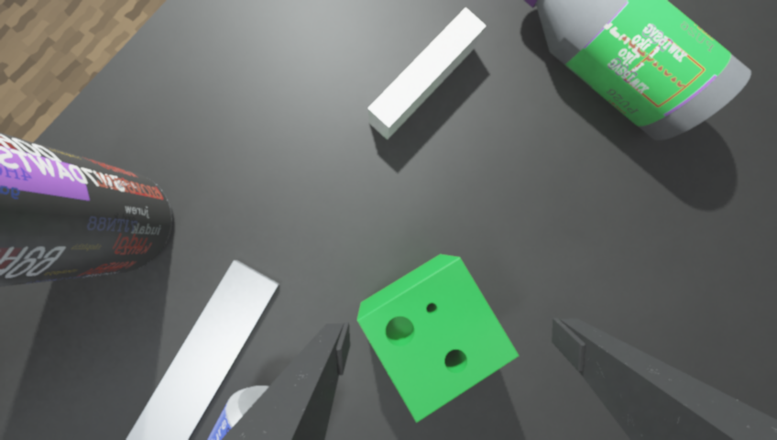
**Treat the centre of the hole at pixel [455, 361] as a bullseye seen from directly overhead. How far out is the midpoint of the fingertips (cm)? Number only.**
2.5

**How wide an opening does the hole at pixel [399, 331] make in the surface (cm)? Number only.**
1.5

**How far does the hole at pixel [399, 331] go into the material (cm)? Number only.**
1.0

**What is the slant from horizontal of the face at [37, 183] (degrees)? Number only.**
90

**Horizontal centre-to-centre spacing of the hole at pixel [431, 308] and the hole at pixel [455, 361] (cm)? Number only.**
2.9

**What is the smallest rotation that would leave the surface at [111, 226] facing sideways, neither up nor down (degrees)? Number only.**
0

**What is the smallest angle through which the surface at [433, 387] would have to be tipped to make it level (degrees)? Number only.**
0

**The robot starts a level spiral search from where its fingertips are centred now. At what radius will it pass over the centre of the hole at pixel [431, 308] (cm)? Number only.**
0.4

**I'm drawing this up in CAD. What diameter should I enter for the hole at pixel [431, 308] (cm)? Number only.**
0.6

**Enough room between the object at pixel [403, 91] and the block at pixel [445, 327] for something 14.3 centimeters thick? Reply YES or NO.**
NO

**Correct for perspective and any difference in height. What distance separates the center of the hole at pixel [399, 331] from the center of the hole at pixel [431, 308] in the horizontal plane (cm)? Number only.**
2.0

